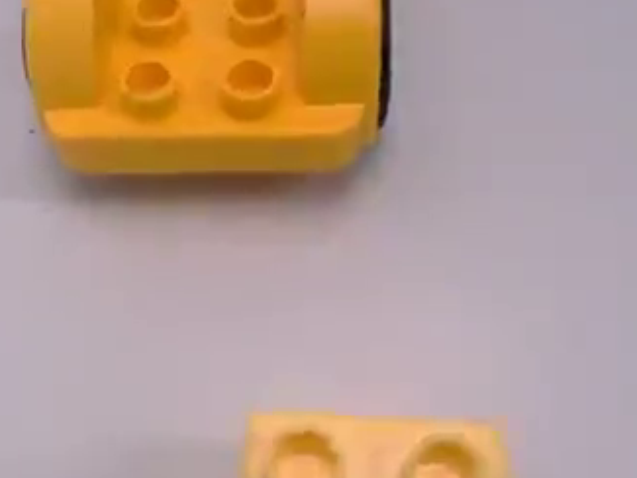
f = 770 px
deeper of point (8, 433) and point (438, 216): point (438, 216)
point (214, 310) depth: 0.126 metres
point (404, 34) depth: 0.160 metres
